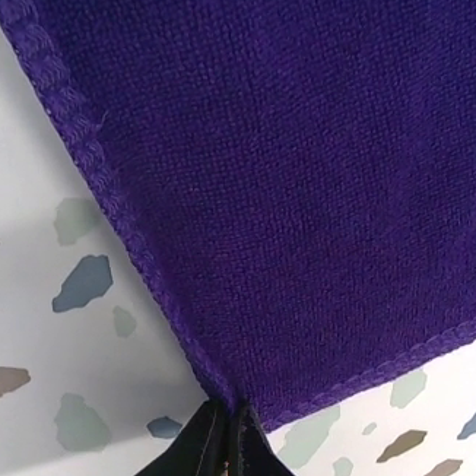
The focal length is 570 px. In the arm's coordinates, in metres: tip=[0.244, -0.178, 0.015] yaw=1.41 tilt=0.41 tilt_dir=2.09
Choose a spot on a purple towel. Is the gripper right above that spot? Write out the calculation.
Purple towel: at (348, 164)
Spot straight below the gripper: (222, 400)
Offset right in the picture: about 0.031 m
Offset up in the picture: about 0.061 m
Picture right, in the arm's axes = (cos(yaw), sin(yaw)) = (cos(1.41), sin(1.41)) = (0.160, 0.987)
Picture up, in the arm's axes = (-sin(yaw), cos(yaw)) = (-0.987, 0.160)
Move = offset right * picture right + offset up * picture up = 0.031 * (0.160, 0.987) + 0.061 * (-0.987, 0.160) = (-0.055, 0.040) m
Target = tip + move = (0.244, -0.178) + (-0.055, 0.040) = (0.189, -0.138) m
Distance to move = sqrt((-0.055)^2 + 0.040^2) = 0.068 m
Lined up (within 0.02 m)? 0.068 >= 0.02, so no
